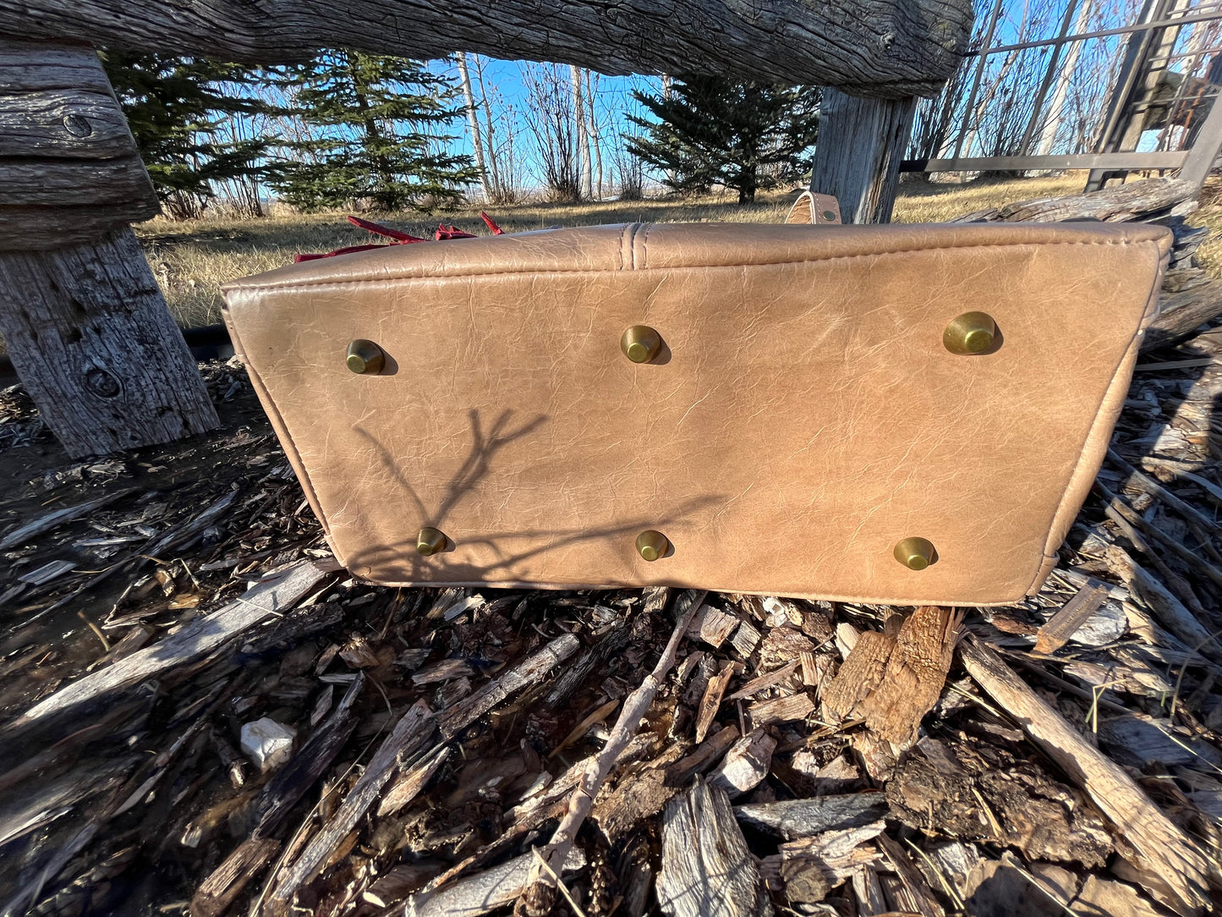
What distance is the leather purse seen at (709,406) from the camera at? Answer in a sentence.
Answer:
The depth at the leather purse seen at (709,406) is 24.9 cm.
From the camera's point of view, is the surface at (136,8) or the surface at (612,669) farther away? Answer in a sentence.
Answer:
Of the surface at (612,669) and the surface at (136,8), the one with the larger depth is the surface at (136,8).
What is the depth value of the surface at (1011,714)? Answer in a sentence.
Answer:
The surface at (1011,714) lies at roughly 25.4 cm from the camera.
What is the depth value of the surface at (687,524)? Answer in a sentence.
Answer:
The surface at (687,524) has a depth from the camera of 27.8 cm.
